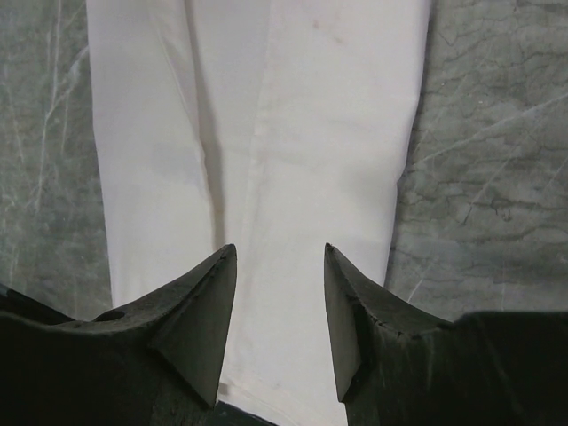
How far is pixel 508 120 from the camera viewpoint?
6.81 inches

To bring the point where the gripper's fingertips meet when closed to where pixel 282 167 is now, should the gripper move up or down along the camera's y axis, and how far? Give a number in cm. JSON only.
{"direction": "up", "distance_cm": 4.8}

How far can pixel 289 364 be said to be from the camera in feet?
0.853

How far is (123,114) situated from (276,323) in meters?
0.204

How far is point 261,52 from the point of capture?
0.730 ft

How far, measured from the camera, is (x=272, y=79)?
223mm

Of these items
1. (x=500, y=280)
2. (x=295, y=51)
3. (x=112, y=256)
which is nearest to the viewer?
(x=500, y=280)

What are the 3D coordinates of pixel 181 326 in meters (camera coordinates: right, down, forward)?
(-0.025, 0.026, 0.079)

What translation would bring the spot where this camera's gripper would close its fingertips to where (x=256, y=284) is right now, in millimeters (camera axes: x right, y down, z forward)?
(-21, 36, 112)

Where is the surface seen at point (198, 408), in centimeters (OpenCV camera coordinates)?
(-2.5, 5.2, 9.2)

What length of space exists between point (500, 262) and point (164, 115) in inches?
9.72

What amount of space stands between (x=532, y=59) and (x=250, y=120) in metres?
0.159

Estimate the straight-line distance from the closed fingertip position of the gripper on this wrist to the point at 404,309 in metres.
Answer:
0.075

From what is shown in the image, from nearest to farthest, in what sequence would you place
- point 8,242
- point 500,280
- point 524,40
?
point 524,40 → point 500,280 → point 8,242

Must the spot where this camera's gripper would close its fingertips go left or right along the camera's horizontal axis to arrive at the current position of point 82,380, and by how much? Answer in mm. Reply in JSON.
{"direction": "left", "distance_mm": 24}

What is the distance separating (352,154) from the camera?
0.685 ft

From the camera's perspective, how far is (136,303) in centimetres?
8.7

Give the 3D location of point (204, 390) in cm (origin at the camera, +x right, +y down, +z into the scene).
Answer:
(-2.4, 5.0, 9.8)

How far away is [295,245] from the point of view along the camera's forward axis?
0.240 metres

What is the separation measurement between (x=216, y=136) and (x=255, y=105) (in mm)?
39

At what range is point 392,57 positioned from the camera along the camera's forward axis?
7.41 inches

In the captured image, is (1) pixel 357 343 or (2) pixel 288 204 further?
(2) pixel 288 204

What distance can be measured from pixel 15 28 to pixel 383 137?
14.45 inches

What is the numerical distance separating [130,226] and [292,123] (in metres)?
0.179

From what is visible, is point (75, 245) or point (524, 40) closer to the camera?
point (524, 40)

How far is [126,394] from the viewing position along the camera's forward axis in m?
0.059

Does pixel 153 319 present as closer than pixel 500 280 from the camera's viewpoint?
Yes
